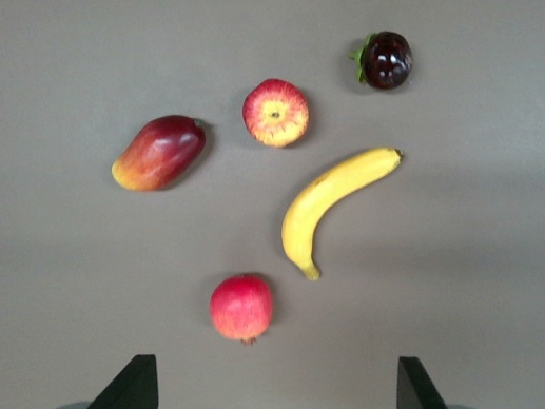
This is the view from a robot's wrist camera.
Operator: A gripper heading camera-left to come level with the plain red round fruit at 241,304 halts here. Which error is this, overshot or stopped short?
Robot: stopped short
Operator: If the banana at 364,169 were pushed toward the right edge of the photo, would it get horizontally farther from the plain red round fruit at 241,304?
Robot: yes
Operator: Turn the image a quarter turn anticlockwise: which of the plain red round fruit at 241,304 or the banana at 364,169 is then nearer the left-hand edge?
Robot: the banana
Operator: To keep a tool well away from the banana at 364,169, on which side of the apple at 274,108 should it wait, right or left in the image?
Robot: left
